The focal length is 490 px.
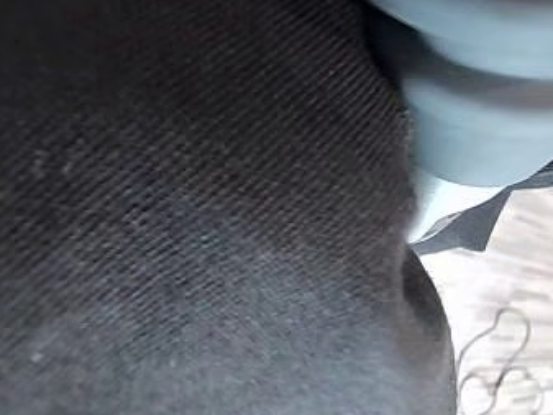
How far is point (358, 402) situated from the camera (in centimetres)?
7.7

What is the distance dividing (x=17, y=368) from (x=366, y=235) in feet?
0.143

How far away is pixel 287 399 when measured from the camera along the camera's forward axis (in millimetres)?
71

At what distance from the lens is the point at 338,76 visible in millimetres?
63

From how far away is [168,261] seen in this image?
0.190 feet

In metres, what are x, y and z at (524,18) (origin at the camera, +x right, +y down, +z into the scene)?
(0.027, -0.021, 0.055)

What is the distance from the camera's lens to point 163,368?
6.2 centimetres

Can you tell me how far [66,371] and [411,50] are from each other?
56mm

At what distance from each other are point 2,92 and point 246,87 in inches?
1.06

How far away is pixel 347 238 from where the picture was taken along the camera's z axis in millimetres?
64

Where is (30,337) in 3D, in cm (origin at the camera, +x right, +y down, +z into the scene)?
(-2.6, 1.4, 5.2)

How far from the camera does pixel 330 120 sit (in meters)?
0.062

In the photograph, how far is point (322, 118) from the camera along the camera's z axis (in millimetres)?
62

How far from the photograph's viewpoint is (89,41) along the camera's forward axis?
52 millimetres

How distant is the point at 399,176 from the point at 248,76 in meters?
0.025

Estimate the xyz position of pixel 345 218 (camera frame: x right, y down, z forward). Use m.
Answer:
(0.009, 0.001, 0.064)

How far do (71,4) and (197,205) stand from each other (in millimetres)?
27
